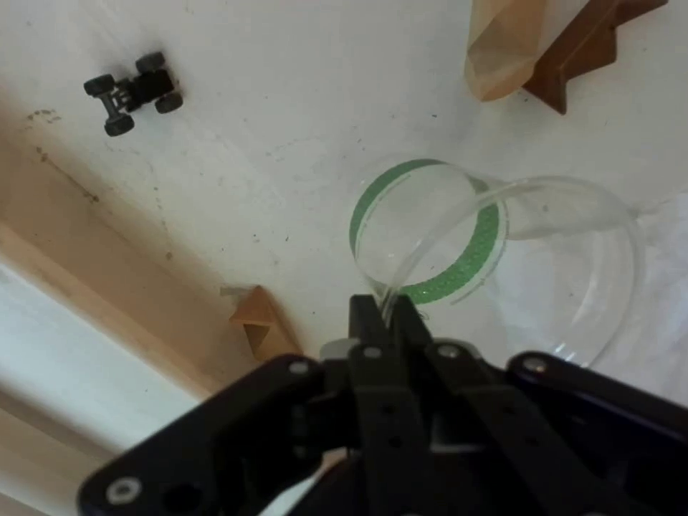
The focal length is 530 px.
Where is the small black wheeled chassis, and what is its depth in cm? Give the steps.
Pixel: (137, 92)
Opposite edges: (105, 107), (173, 77)
Apparent span = sqrt((173 - 105)**2 + (107 - 77)**2) = 74 px
Actual span ~ 3.4 cm
Distance from the camera = focal length * actual span / apparent span = 530 * 3.4 / 74 = 24.4 cm
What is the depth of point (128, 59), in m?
0.244
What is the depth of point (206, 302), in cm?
31.2
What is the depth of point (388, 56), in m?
0.257
